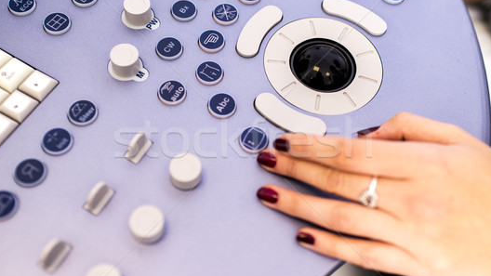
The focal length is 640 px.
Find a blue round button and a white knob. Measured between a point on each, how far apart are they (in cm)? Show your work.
Blue round button: pixel (1, 205), depth: about 30.6 cm
White knob: pixel (125, 61), depth: about 33.6 cm
Gap across the image: about 9.0 cm
Depth gap = 33.6 - 30.6 = 3.0 cm
Straight-line distance = sqrt(gap across the image^2 + depth gap^2) = sqrt(9.0^2 + 3.0^2) = 9.5 cm
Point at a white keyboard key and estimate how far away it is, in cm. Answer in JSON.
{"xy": [11, 74], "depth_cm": 33.0}
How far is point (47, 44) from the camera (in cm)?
34.7
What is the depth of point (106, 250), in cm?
30.4
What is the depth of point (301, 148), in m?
0.324
